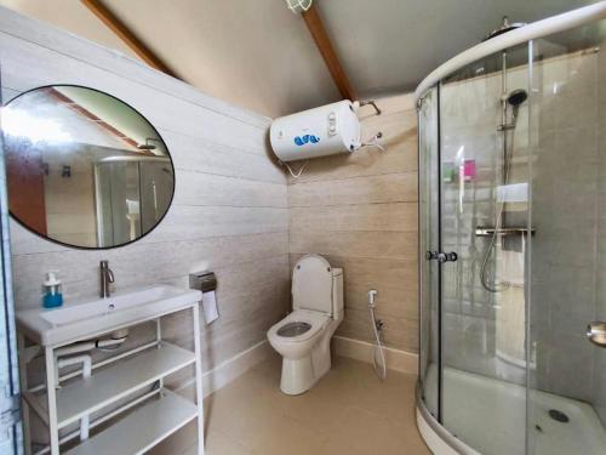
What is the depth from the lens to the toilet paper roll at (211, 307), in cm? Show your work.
Edges: (207, 291), (212, 323)
Real size parallel to the image plane ≈ 20.8 cm
Size in the image = sqrt((212 - 207)^2 + (323 - 291)^2) = 32 px
Focal length ≈ 290 px
Distance from the camera = focal length * real size / size in the image = 290 * 20.8 / 32 = 188.5 cm
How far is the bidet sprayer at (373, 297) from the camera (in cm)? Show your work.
Edges: (373, 289), (370, 307)
Real size parallel to the image plane ≈ 13.7 cm
Size in the image = sqrt((373 - 370)^2 + (307 - 289)^2) = 18 px
Distance from the camera = focal length * real size / size in the image = 290 * 13.7 / 18 = 220.7 cm
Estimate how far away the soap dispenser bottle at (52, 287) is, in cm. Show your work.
Edges: (52, 270), (52, 308)
Real size parallel to the image plane ≈ 16.2 cm
Size in the image = 308 - 270 = 38 px
Distance from the camera = focal length * real size / size in the image = 290 * 16.2 / 38 = 123.6 cm
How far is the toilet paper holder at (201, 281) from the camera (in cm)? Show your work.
Edges: (188, 281), (217, 281)
Real size parallel to the image plane ≈ 18.6 cm
Size in the image = 217 - 188 = 29 px
Distance from the camera = focal length * real size / size in the image = 290 * 18.6 / 29 = 186.0 cm
